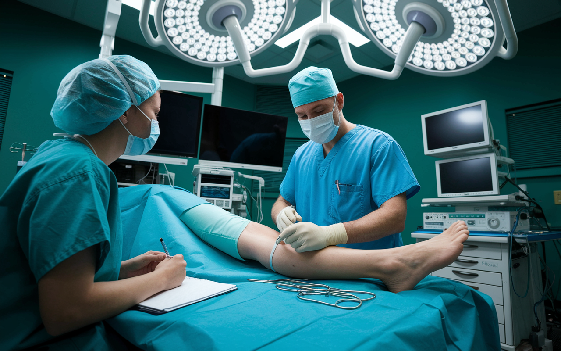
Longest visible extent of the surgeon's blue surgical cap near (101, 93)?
259mm
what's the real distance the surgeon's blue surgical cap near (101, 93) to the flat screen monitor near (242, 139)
1816mm
